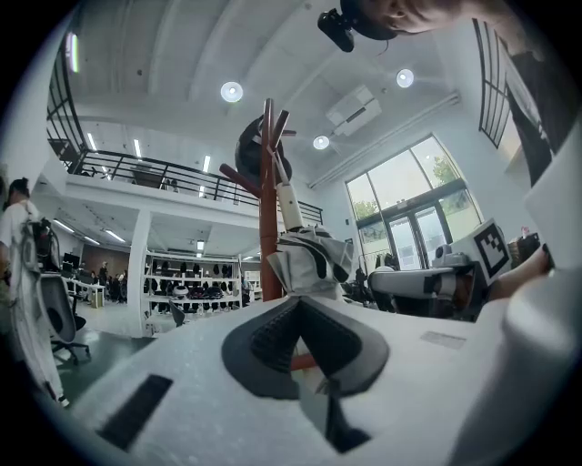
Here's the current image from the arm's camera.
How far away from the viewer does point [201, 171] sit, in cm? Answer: 305.0 cm.
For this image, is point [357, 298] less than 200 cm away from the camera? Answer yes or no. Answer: No.
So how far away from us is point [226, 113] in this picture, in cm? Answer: 312.6 cm.
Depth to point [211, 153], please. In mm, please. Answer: 3856 mm.
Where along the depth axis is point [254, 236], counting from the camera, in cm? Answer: 388.2 cm.
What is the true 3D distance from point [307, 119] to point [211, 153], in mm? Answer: 3343 mm.
